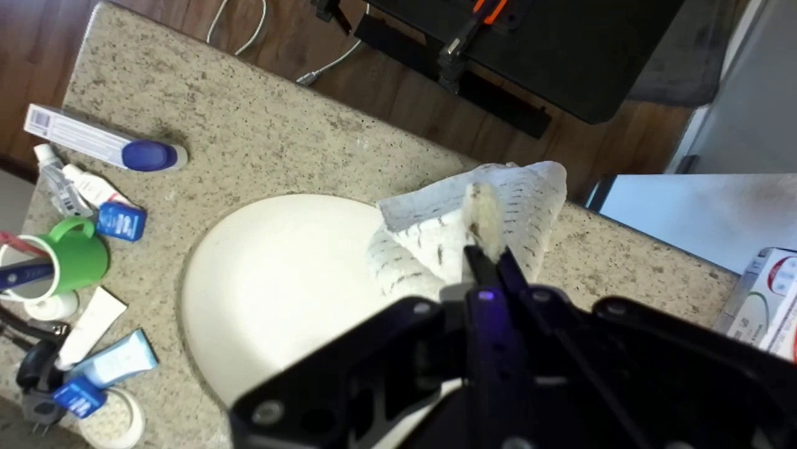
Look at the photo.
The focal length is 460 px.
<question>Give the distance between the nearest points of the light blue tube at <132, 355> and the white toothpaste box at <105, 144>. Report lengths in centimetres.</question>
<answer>22 cm</answer>
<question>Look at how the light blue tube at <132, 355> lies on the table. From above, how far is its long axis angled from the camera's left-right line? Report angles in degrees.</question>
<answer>30 deg</answer>
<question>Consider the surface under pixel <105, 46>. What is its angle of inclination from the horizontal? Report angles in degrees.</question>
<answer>0 deg</answer>
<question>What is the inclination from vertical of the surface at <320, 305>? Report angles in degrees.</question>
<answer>88 deg</answer>
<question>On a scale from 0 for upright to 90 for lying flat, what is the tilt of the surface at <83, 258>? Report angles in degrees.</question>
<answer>1 deg</answer>
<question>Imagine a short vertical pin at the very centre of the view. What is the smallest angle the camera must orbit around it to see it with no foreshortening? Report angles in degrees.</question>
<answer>80 deg</answer>
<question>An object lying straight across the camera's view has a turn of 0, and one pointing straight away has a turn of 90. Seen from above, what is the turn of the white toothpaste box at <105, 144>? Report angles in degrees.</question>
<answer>20 deg</answer>
